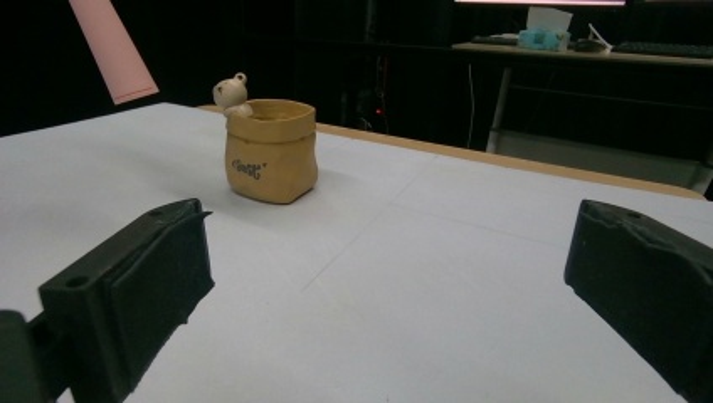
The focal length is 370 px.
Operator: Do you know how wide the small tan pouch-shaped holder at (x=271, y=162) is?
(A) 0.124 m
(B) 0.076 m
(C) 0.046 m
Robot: B
